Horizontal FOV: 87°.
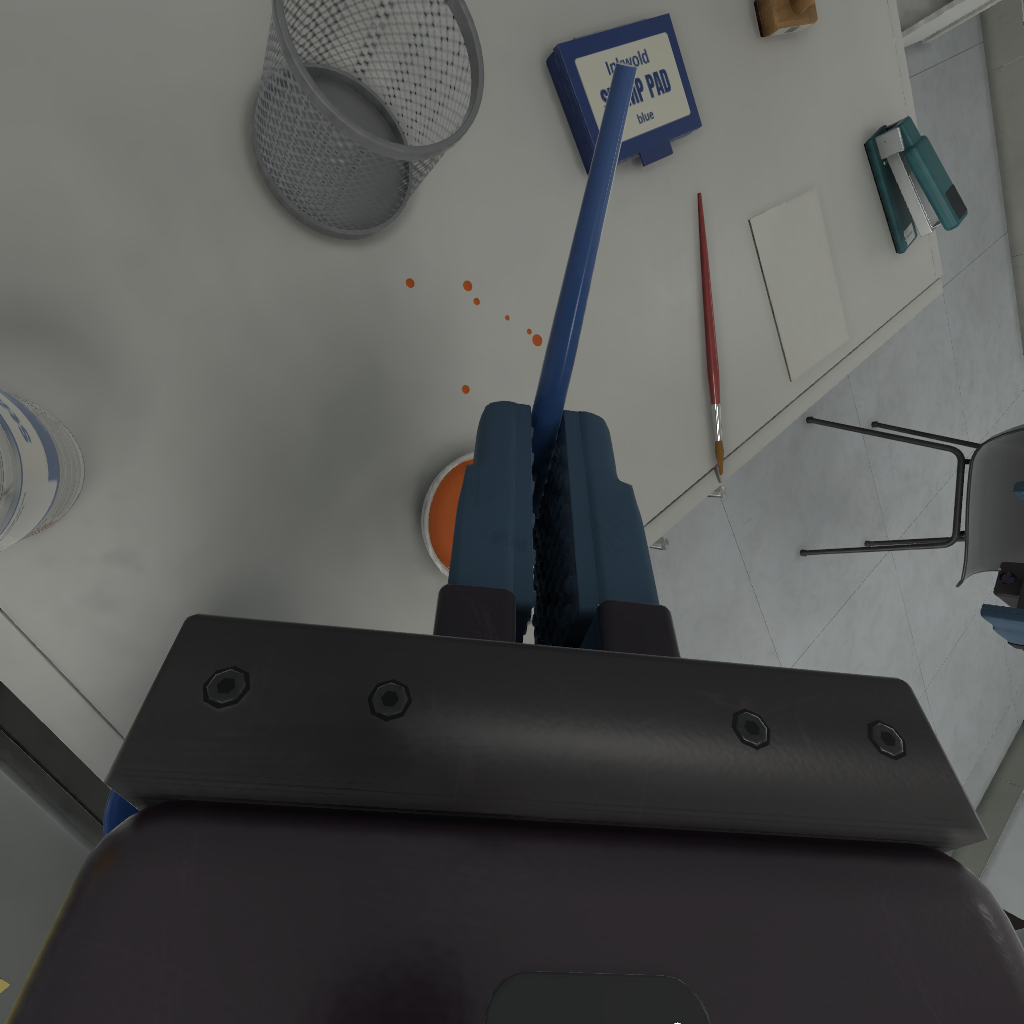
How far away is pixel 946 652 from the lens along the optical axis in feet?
8.436

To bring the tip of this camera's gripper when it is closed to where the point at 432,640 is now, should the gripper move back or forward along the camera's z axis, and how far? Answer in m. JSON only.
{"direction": "back", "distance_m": 0.064}

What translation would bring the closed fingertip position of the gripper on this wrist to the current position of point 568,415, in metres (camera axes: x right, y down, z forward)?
(0.007, -0.010, -0.015)

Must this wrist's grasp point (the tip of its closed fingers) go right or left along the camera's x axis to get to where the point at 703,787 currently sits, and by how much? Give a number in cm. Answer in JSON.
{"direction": "right", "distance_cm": 1.6}

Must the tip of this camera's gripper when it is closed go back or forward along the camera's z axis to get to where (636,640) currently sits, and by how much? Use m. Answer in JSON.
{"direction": "back", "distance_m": 0.054}

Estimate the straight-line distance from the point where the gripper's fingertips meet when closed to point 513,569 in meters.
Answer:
0.050

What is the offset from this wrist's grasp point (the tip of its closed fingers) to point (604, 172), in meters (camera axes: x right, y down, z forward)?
(0.009, -0.041, -0.049)

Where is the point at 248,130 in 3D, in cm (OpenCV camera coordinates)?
(-13.2, -19.1, 26.9)

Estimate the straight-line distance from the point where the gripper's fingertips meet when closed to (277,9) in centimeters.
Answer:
19.3

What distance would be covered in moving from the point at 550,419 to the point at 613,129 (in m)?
0.050

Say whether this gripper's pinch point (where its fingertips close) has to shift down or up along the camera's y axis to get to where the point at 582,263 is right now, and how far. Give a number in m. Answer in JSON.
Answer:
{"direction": "up", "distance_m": 0.032}

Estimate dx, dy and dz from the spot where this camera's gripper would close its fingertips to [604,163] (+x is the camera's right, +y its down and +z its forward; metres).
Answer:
(0.009, -0.042, -0.050)

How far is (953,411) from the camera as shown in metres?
2.414

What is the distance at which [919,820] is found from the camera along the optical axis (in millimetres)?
60

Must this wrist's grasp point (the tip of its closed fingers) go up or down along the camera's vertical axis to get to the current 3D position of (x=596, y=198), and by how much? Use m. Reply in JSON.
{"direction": "up", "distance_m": 0.039}

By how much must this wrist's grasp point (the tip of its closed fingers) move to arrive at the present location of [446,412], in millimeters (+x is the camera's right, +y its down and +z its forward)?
(-46, -51, 203)

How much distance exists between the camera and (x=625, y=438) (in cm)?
40.8

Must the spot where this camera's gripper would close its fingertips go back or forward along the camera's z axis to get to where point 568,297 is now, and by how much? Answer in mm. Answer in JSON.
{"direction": "back", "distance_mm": 36}
